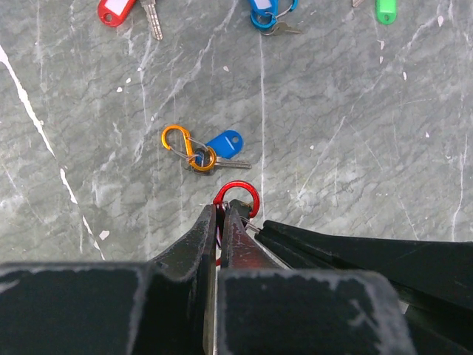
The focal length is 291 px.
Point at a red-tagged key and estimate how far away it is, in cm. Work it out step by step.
Location: (117, 10)
Edge pixels: (98, 13), (128, 13)
Apparent size = 128 − 98 = 30 px
Real size ≈ 2.4 cm
Depth = focal length × real size ÷ apparent size = 291 × 2.4 ÷ 30 = 23.3 cm
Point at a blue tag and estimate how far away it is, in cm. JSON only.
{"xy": [264, 15], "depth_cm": 25.3}
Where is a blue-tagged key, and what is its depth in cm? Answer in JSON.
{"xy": [224, 145], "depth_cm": 25.8}
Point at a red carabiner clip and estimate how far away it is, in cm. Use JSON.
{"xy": [236, 184], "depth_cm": 15.0}
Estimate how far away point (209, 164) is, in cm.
25.2
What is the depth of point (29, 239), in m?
0.229
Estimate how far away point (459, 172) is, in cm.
31.5
